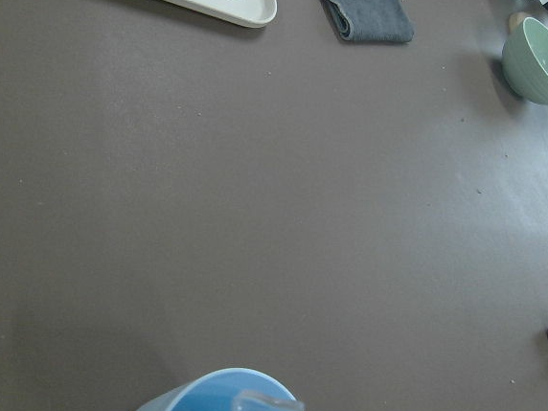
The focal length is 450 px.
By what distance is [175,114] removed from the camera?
1.024ft

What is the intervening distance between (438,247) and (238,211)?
0.699 feet

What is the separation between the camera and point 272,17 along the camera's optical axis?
389 millimetres

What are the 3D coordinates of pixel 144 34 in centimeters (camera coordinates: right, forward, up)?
(-9.4, 32.2, 12.4)

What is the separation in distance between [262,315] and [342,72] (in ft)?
0.856

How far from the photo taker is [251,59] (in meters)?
0.374

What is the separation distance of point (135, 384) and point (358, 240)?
205 millimetres

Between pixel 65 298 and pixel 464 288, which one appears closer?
pixel 65 298

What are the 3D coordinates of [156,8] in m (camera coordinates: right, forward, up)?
(-0.090, 0.338, 0.151)

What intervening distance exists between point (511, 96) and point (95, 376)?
0.645 meters

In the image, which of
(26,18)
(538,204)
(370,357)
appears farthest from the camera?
(538,204)

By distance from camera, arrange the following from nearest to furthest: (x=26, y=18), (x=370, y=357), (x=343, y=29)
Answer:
(x=26, y=18) < (x=370, y=357) < (x=343, y=29)

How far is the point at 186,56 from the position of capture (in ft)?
1.104

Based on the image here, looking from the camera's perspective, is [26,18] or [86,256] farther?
[26,18]

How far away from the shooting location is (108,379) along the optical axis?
23.0 centimetres

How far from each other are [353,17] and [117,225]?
335 millimetres

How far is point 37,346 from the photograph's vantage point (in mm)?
217

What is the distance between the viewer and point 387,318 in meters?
0.354

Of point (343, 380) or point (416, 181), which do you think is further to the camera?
point (416, 181)

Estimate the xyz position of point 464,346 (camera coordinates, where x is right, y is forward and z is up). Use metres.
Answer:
(0.165, 0.392, -0.123)

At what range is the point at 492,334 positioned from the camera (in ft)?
1.376

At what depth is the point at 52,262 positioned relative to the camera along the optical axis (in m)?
0.235

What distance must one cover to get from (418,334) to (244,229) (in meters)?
0.173
